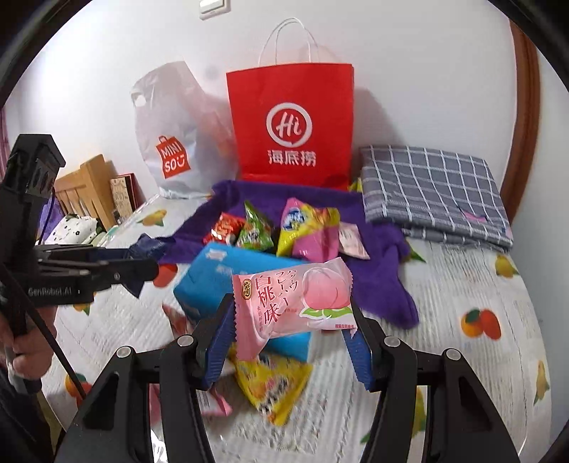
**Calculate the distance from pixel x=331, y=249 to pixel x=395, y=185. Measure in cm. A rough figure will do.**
19 centimeters.

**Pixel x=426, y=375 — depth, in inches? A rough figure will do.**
2 inches.

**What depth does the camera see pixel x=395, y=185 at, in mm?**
354 millimeters.

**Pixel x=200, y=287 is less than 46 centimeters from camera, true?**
Yes.

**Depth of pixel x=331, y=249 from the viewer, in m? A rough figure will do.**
0.29 meters.

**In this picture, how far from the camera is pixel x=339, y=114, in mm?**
320 millimeters.

